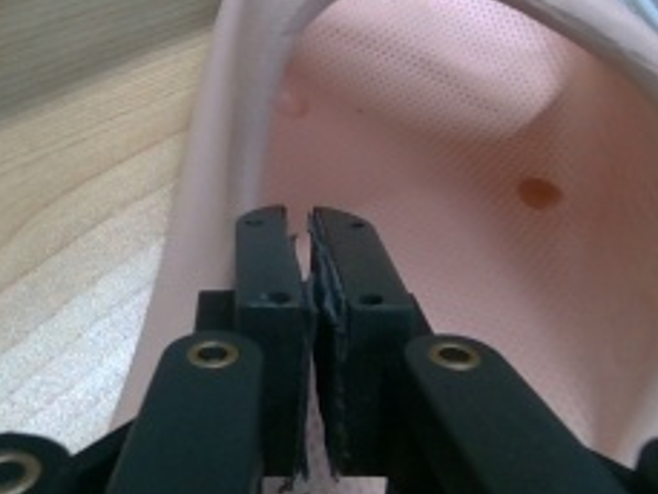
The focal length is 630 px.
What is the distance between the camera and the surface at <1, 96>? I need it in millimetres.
150 mm
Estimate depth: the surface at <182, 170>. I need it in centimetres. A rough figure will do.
16 cm
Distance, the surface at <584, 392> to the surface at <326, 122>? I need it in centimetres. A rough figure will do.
9 cm
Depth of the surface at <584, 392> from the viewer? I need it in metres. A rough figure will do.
0.15 m
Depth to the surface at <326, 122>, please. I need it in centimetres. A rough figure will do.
17 cm
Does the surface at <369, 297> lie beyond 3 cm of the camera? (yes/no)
Yes
